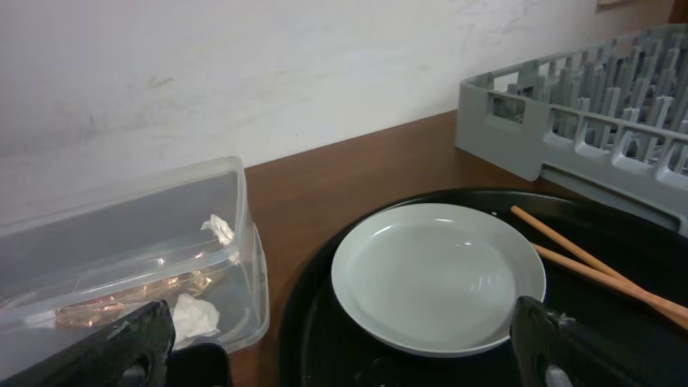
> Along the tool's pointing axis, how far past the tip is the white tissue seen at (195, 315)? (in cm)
14
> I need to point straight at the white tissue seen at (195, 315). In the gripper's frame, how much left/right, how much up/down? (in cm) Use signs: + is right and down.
[-12, 14]
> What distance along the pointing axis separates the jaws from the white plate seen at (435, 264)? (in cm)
21
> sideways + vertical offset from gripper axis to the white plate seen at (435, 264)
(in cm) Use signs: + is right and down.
[9, 14]
